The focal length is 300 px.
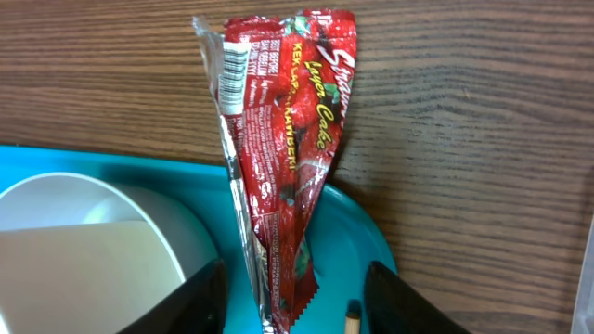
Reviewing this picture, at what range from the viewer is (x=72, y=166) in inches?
6.55

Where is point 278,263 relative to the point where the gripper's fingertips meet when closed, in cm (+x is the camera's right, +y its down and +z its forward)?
(-0.5, -0.1, 0.9)

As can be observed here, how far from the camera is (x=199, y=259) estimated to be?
4.92 inches

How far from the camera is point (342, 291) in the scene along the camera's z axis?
0.14 m

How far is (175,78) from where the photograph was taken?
0.537 ft

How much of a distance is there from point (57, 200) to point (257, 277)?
10.8 cm

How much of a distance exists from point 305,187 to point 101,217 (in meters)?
0.13

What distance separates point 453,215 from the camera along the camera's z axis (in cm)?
13.0

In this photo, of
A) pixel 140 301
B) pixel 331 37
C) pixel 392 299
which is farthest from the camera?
pixel 331 37

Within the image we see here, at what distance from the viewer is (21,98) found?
19.3 centimetres

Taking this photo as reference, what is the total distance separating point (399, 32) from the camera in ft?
0.44

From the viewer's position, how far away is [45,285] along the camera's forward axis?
3.24 inches

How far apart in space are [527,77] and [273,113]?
10.5 cm

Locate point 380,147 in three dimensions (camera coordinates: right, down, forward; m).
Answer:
(0.040, -0.009, 0.138)

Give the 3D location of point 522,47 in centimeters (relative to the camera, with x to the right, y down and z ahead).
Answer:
(9.4, -4.9, 12.3)

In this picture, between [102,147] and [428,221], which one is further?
[102,147]

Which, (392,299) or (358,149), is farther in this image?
(358,149)

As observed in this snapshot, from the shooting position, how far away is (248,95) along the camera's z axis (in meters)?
0.12

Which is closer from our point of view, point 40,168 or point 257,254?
point 257,254

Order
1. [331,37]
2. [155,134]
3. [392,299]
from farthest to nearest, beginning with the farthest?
[155,134] > [331,37] > [392,299]

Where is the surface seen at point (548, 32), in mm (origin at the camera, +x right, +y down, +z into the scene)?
(103, -54, 120)

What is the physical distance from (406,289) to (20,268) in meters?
0.10

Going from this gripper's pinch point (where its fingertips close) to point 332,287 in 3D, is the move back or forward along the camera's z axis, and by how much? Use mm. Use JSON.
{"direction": "forward", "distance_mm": 46}

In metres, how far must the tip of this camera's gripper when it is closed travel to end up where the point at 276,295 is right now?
0.01

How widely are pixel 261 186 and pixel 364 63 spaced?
7.6 cm

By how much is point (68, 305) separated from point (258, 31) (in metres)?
0.12

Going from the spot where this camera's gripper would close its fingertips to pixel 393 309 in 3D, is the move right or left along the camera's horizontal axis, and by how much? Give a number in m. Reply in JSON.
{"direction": "right", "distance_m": 0.023}
